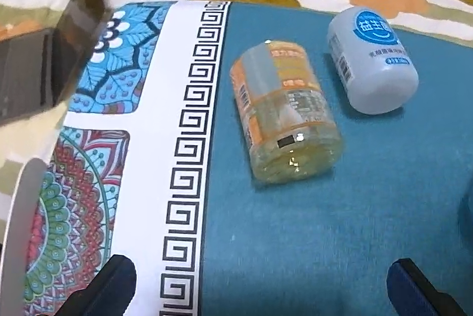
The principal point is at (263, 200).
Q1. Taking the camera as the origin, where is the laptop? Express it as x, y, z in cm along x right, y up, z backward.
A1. (-47.2, 23.2, -48.2)

